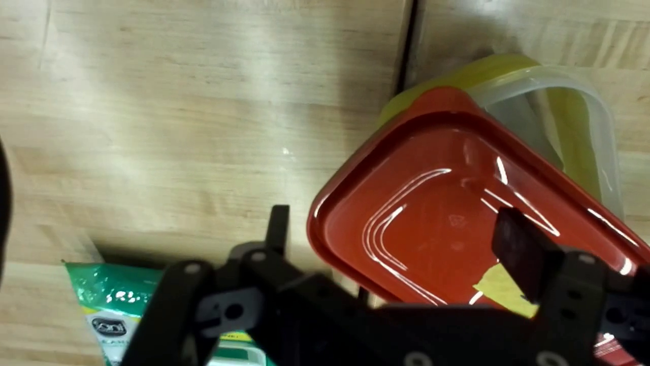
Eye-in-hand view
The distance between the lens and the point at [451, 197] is 169 mm.
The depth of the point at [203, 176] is 281 mm.
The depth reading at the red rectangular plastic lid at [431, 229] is 179 mm.
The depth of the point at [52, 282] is 370 mm.
